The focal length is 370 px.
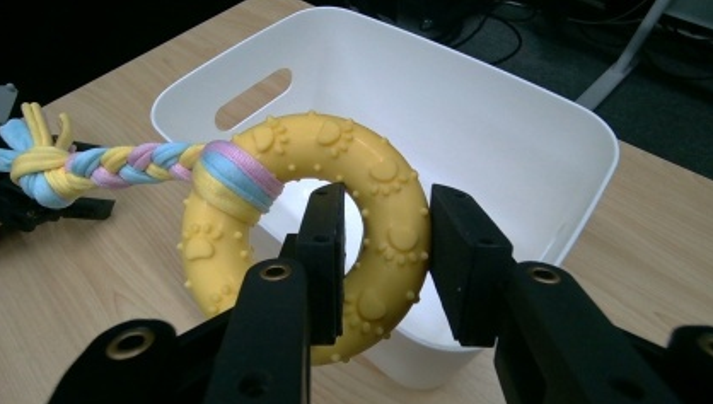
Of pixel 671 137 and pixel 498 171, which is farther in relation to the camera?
pixel 671 137

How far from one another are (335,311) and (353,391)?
0.749 ft

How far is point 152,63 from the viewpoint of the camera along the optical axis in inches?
20.71

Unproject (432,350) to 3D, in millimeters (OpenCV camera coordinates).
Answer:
(31, 60, 150)

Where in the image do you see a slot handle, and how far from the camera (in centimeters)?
(253,98), 47.1 centimeters

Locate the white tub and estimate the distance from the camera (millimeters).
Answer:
(541, 108), 239 millimeters

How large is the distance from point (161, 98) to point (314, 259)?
0.228m

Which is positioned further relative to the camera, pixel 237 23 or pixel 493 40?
pixel 493 40

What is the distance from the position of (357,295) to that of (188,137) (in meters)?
0.239

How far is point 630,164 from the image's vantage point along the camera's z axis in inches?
14.99

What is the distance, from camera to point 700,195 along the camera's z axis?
35.5 cm

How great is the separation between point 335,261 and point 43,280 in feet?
1.292

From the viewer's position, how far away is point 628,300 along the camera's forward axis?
0.986 feet

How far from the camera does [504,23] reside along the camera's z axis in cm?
166.7

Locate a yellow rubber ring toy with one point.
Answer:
(372, 210)

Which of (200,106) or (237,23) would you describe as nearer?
(200,106)

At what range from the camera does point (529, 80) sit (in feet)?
4.707

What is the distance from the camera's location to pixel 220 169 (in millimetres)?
95

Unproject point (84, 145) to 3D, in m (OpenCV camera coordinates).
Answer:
(-0.290, -0.060, 0.393)

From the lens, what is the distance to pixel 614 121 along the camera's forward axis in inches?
50.66
